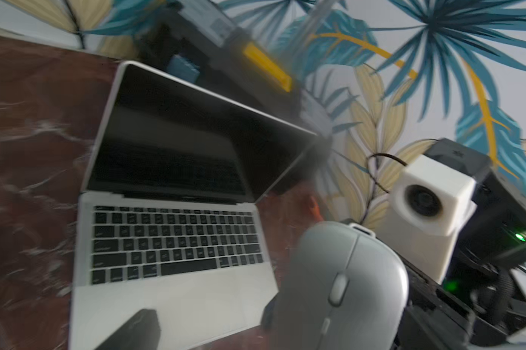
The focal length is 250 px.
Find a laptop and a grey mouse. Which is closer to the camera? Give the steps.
Laptop: at (191, 154), depth ≈ 37.0 cm
Grey mouse: at (344, 286), depth ≈ 11.8 cm
Comparison: 11.8 < 37.0
Closer: grey mouse
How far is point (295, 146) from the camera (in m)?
0.44
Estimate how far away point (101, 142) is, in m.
0.30
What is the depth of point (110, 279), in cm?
31.8
